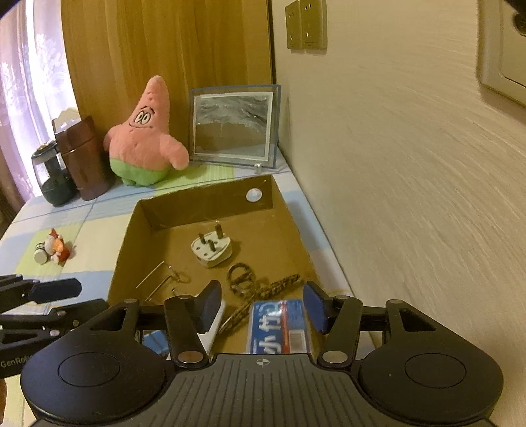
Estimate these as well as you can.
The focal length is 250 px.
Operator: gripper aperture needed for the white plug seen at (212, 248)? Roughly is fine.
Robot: around 5 cm
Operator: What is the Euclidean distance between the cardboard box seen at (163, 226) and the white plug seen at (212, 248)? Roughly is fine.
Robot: around 12 cm
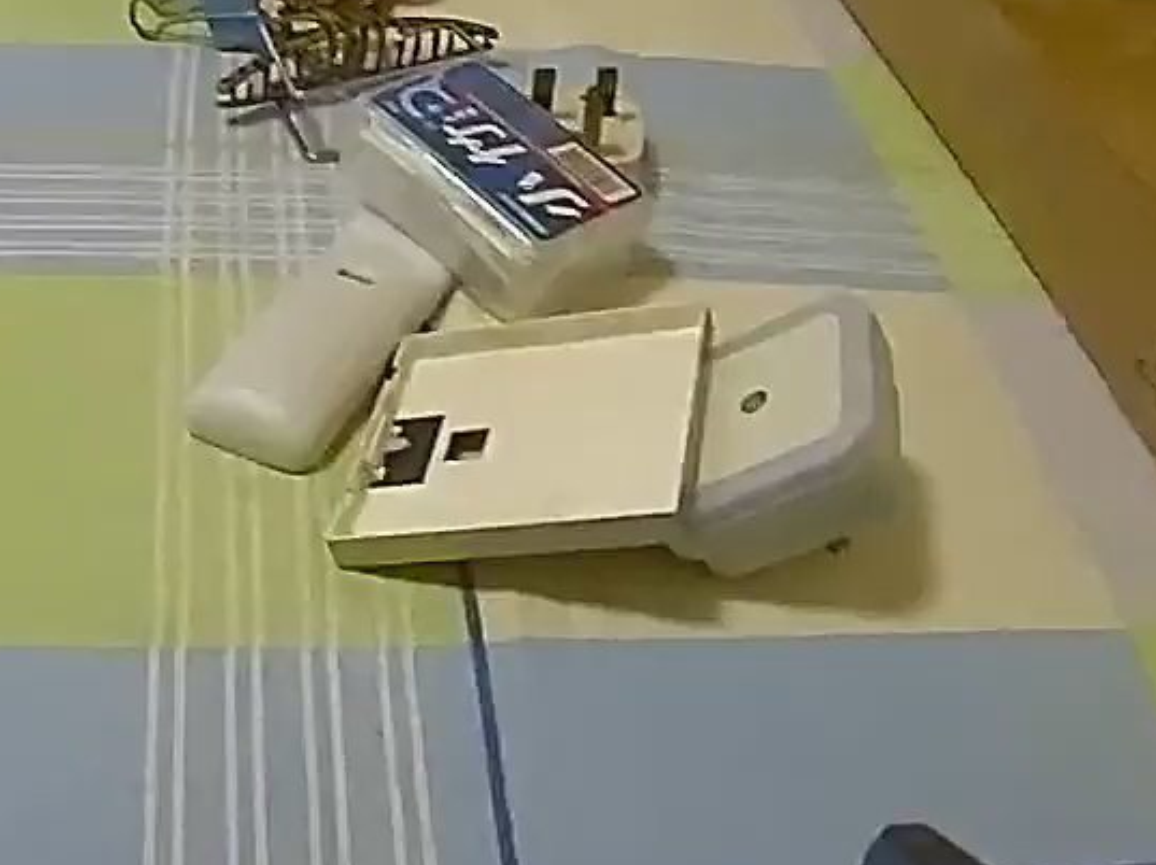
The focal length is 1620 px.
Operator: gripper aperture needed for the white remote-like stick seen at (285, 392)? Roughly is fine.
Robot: around 4 cm
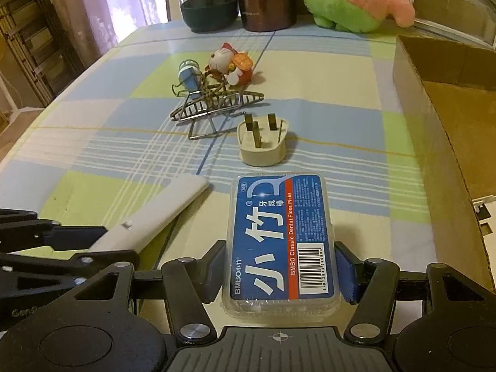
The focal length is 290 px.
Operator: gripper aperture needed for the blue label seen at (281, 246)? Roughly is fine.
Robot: around 4 cm
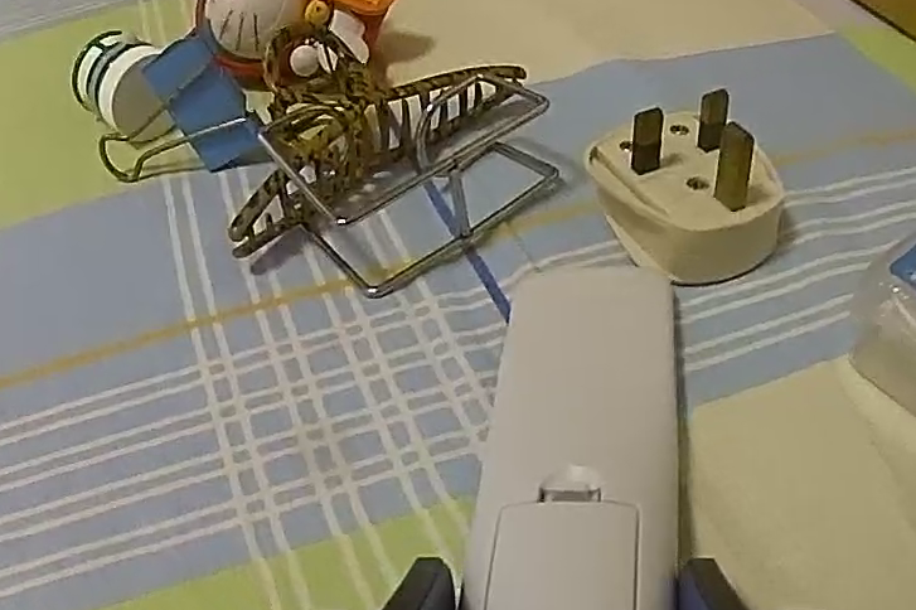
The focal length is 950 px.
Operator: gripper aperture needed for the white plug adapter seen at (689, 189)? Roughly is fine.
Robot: around 4 cm
